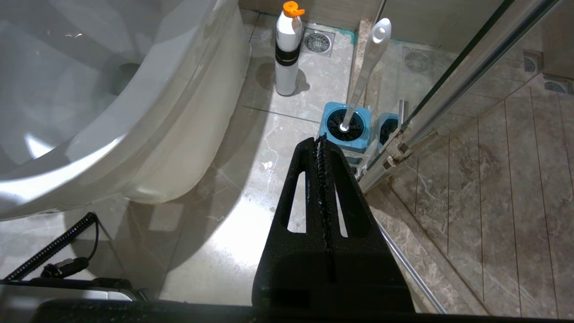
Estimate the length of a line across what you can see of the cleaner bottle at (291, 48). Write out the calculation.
Actual size: about 5.6 cm
Endpoints: (275, 47), (300, 49)
Size in pixels = sqrt((300 - 275)^2 + (49 - 47)^2) = 25 px
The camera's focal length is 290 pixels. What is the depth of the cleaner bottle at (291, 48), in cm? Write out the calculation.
Distance from the camera = focal length * actual size / size in pixels = 290 * 5.6 / 25 = 65.0 cm
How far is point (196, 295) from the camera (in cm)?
59.0
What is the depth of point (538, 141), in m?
0.739
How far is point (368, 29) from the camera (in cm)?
83.4
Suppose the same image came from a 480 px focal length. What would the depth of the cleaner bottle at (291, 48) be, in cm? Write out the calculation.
Distance from the camera = focal length * actual size / size in pixels = 480 * 5.6 / 25 = 107.5 cm
